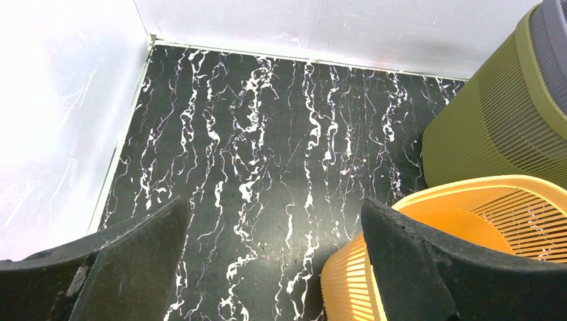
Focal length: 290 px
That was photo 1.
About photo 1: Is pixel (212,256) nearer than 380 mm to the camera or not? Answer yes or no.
no
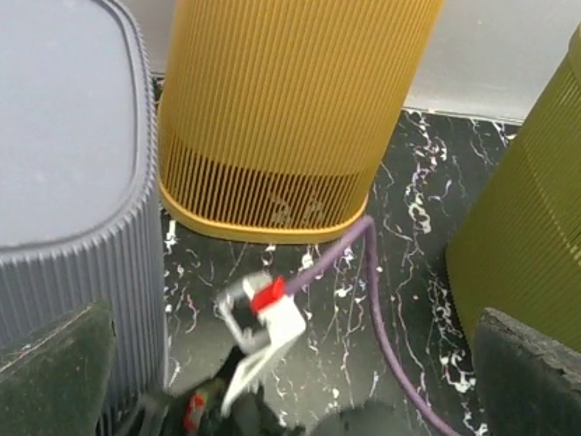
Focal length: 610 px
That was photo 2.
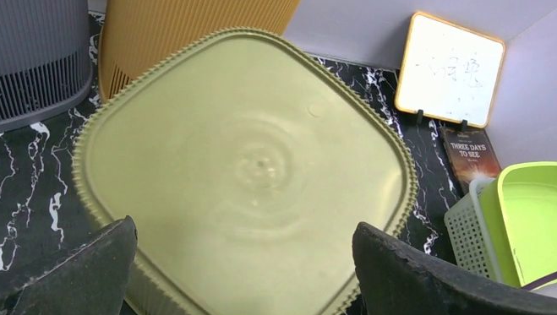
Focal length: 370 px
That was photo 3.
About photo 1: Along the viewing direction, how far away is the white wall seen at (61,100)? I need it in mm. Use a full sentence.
The depth of the white wall seen at (61,100) is 441 mm.
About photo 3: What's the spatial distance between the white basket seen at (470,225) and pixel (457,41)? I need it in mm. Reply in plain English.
Straight-line distance, the white basket seen at (470,225) to pixel (457,41): 434 mm.
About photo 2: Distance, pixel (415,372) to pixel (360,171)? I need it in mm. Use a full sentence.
The distance from pixel (415,372) to pixel (360,171) is 206 mm.
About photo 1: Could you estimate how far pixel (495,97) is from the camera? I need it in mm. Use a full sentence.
Seen from the camera, pixel (495,97) lies at a depth of 426 mm.
